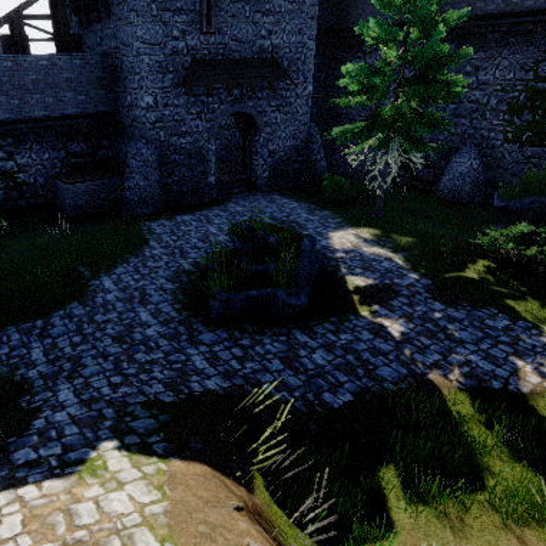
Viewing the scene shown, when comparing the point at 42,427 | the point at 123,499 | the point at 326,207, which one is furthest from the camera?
the point at 326,207

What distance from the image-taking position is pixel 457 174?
79.0 feet

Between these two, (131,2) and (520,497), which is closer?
(520,497)

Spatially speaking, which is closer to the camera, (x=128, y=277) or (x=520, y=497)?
(x=520, y=497)

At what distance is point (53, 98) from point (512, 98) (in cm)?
2045

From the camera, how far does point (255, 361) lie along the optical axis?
385 inches

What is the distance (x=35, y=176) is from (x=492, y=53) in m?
21.7

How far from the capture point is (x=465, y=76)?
23.9 meters

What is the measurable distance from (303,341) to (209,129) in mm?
14693

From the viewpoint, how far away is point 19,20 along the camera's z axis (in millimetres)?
18942

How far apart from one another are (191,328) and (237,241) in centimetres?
363

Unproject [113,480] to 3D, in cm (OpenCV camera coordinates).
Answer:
(-176, 230, 476)

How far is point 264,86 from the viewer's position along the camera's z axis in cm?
2343

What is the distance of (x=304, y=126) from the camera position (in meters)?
26.0

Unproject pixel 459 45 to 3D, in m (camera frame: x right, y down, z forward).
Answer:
(8.38, -10.53, 23.57)

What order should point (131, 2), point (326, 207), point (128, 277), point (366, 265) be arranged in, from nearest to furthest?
point (128, 277) < point (366, 265) < point (131, 2) < point (326, 207)

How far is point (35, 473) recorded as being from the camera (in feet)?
15.9

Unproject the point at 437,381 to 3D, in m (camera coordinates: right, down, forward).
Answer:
(3.34, 2.30, 10.17)

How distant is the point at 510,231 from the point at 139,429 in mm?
14362

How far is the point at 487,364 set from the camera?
1085 centimetres

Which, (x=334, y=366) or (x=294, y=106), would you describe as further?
(x=294, y=106)

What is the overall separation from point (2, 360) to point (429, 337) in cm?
1009

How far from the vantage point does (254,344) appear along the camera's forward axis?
10.3 metres
